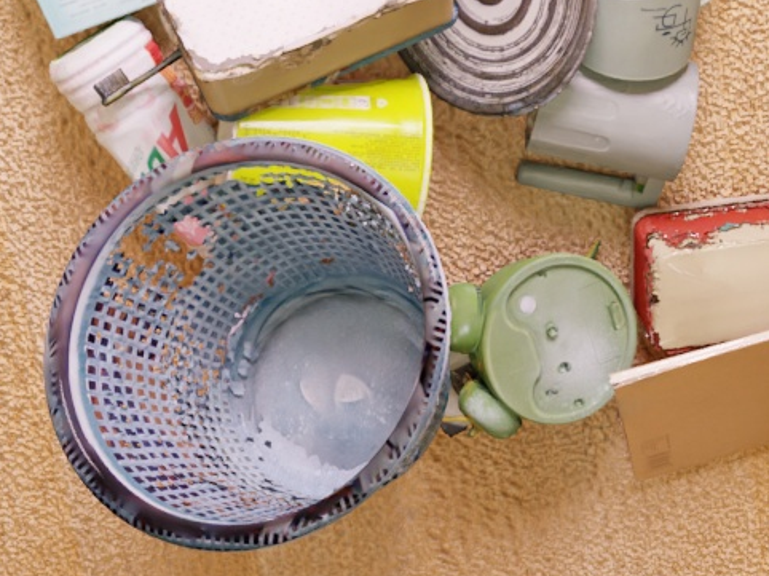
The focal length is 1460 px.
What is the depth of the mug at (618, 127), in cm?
99.5
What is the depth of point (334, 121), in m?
0.89
